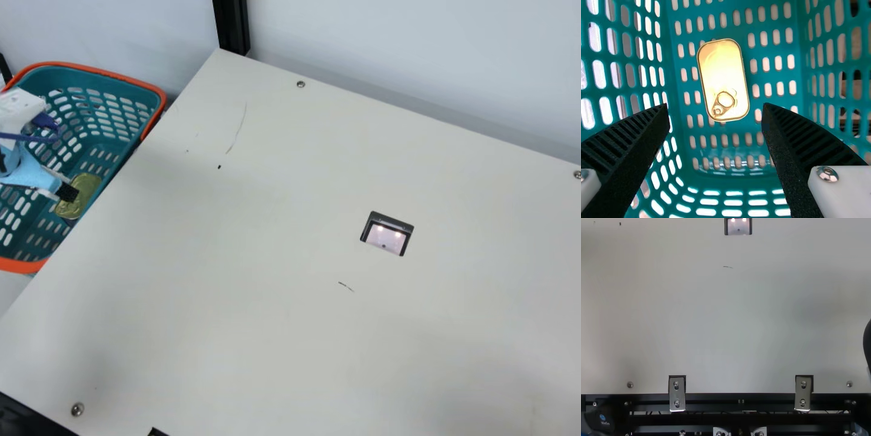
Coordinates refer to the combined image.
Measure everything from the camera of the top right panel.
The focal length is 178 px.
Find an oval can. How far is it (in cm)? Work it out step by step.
Pixel: (723, 72)
Edge pixels: (716, 40), (731, 120)
Size in pixels = sqrt((731 - 716)^2 + (120 - 40)^2) = 81 px
True size ≈ 10.4 cm
Distance from the camera = focal length * true size / size in pixels = 178 * 10.4 / 81 = 22.9 cm
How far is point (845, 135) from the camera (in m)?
0.179
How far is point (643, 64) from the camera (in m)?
0.218
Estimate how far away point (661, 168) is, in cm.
24.0
